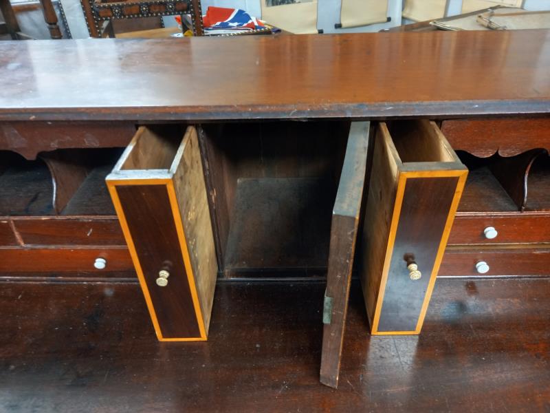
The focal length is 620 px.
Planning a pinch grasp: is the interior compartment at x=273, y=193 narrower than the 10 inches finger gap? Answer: Yes.
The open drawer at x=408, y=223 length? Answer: 10.4 inches.
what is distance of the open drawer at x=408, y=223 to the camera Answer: 29.0 inches.
